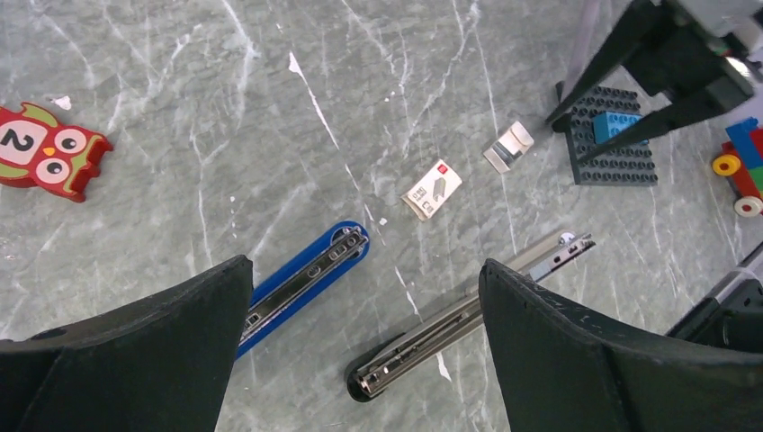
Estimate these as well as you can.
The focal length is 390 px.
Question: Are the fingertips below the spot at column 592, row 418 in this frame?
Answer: No.

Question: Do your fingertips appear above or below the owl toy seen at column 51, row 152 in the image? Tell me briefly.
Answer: The fingertips appear below the owl toy seen at column 51, row 152 in the image.

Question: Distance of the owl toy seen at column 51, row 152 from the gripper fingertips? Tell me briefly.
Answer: The fingertips are 9.7 inches from the owl toy seen at column 51, row 152.

